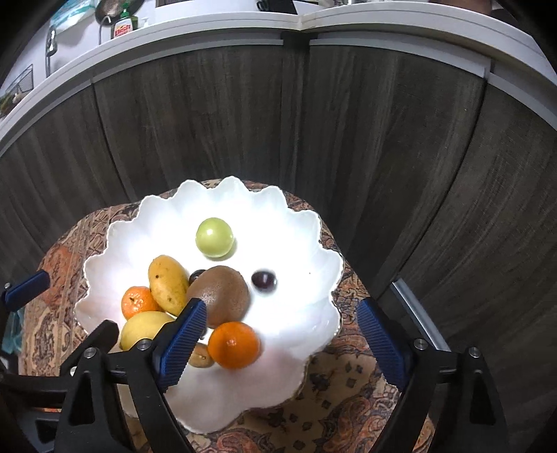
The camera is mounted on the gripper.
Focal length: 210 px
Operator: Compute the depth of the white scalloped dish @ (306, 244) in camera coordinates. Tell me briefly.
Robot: Looks like 23.2 centimetres.
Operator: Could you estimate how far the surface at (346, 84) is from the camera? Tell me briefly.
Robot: About 27.2 centimetres from the camera.
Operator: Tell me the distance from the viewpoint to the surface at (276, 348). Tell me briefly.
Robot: Estimated at 18.4 centimetres.
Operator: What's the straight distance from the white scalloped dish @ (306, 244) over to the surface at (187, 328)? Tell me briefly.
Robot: Around 16.5 centimetres.
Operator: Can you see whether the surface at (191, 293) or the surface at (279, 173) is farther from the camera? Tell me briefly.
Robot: Farther: the surface at (279, 173)
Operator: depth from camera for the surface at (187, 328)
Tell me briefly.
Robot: Approximately 8.7 centimetres.
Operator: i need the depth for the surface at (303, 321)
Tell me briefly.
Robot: 19.0 centimetres, roughly.
